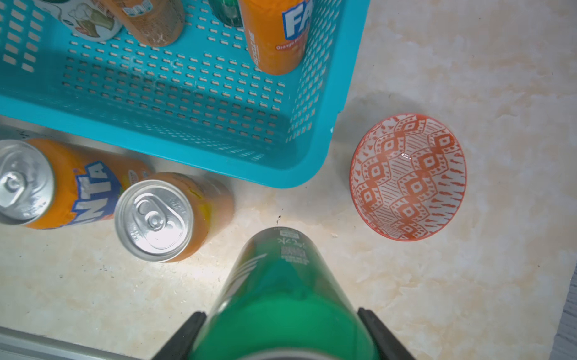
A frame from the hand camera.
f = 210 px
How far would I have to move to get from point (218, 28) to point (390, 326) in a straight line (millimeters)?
Around 397 mm
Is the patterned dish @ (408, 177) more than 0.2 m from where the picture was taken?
Yes
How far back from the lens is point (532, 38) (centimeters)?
Around 27.0 cm
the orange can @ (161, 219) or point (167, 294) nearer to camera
The orange can @ (161, 219)
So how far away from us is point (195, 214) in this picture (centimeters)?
Around 14.6 cm
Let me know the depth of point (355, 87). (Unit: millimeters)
Around 260 mm
